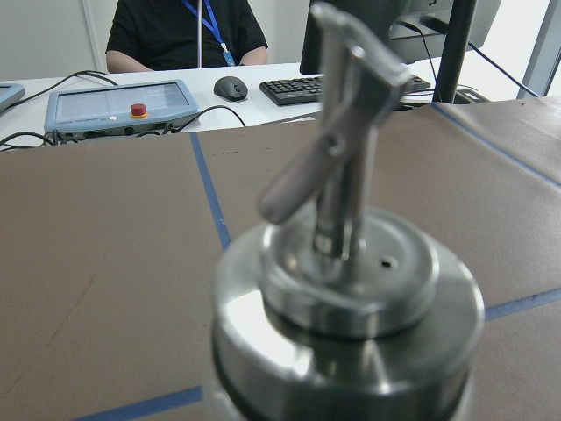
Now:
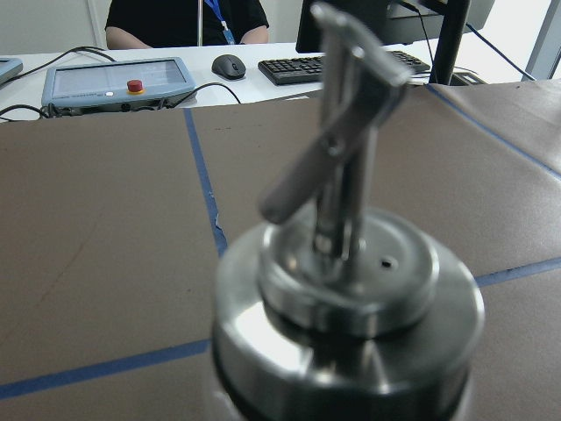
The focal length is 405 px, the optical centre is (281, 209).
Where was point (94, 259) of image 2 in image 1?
[104, 293]
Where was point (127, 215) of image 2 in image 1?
[137, 245]
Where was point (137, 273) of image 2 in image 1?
[150, 307]
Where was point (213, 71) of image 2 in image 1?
[215, 93]
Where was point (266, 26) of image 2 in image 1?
[265, 47]
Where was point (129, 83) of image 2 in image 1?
[132, 107]
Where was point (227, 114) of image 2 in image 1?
[234, 137]
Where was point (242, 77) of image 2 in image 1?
[244, 98]
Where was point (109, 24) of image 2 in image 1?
[109, 48]
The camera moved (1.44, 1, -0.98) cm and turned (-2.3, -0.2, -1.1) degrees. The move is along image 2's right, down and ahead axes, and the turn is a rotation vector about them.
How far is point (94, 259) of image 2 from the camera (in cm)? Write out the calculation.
Same point in image 1: (104, 293)
Lens distortion: small
Without the rotation = (104, 293) rotated by (2.3, 0.2, 1.1) degrees = (106, 273)
Shift in y = 273 - 259 = 14 px
Pixels from centre = 273 - 209 = 64 px
Depth = (focal length * move down - pixels from centre * move ahead) / shift = (405 * 1 - 64 * (-0.98)) / 14 = (405 - (-62.72)) / 14 = 467.72 / 14 = 33.4 cm
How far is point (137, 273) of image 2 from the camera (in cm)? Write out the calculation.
Same point in image 1: (150, 307)
Lens distortion: small
Without the rotation = (150, 307) rotated by (2.3, 0.2, 1.1) degrees = (151, 287)
Shift in x = 151 - 137 = 14 px
Pixels from centre = 151 - 281 = -130 px
Depth = (focal length * move right - pixels from centre * move ahead) / shift = (405 * 1.44 - (-130) * (-0.98)) / 14 = (583.2 - 127.4) / 14 = 455.8 / 14 = 32.6 cm
